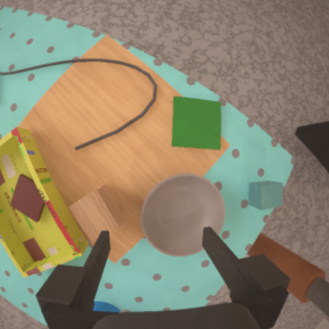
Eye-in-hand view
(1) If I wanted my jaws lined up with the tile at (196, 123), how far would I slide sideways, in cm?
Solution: right 6.1
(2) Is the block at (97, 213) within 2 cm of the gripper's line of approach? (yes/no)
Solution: No.
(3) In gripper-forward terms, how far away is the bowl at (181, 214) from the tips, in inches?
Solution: 4.2
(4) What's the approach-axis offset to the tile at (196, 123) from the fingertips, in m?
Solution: 0.112
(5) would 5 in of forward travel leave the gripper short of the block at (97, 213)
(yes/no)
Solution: No.
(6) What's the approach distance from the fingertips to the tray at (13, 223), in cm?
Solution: 10.3
